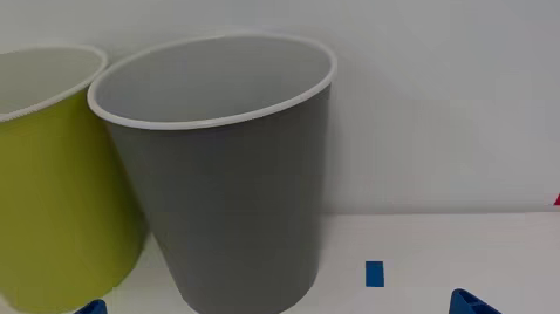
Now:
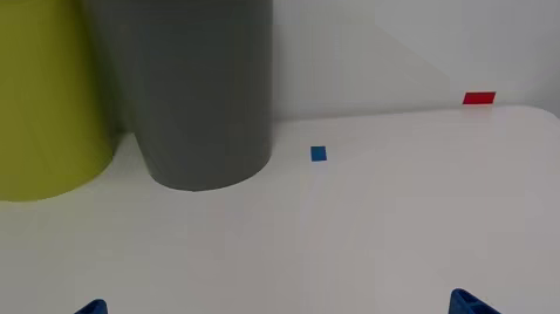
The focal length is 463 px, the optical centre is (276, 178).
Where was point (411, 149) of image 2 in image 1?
[489, 276]
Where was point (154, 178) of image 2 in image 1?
[182, 297]
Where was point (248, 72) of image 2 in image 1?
[295, 204]
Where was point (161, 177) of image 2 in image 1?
[190, 300]
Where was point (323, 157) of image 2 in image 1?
[380, 280]
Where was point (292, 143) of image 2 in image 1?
[344, 252]
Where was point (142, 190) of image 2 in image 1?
[168, 311]
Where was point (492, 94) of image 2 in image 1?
out of view
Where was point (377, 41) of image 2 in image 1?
[454, 135]
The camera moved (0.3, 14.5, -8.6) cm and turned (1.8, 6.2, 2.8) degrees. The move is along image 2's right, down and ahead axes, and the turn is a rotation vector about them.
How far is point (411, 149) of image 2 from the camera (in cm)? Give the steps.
Same point in image 1: (489, 276)
Lens distortion: small
With the camera's turn undone = (489, 276) rotated by (-1.8, -6.2, -2.8) degrees = (437, 278)
Parallax in y = 278 - 149 = 129 px
Pixels from centre = 278 - 178 = 100 px
Depth = (focal length * move down - pixels from centre * move ahead) / parallax = (463 * 14.5 - 100 * (-8.6)) / 129 = (6713.5 - (-860)) / 129 = 7573.5 / 129 = 58.7 cm
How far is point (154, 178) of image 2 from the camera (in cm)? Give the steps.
Same point in image 1: (182, 297)
Lens distortion: small
With the camera's turn undone = (182, 297) rotated by (-1.8, -6.2, -2.8) degrees = (134, 322)
Parallax in y = 322 - 178 = 144 px
Pixels from centre = 322 - 178 = 144 px
Depth = (focal length * move down - pixels from centre * move ahead) / parallax = (463 * 14.5 - 144 * (-8.6)) / 144 = (6713.5 - (-1238.4)) / 144 = 7951.9 / 144 = 55.2 cm
